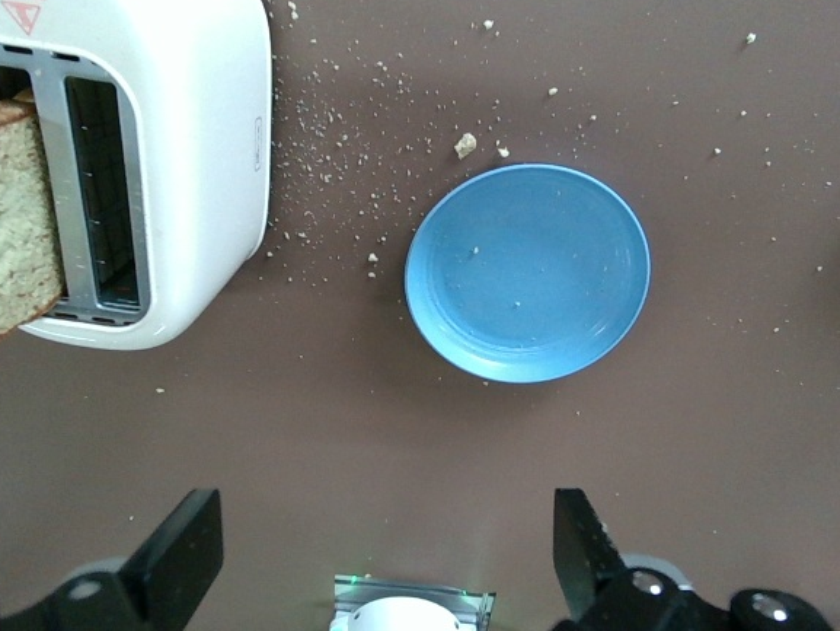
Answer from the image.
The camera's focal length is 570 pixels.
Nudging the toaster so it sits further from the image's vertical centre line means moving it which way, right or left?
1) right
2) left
2)
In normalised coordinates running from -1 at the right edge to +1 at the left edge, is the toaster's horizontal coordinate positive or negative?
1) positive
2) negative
1)
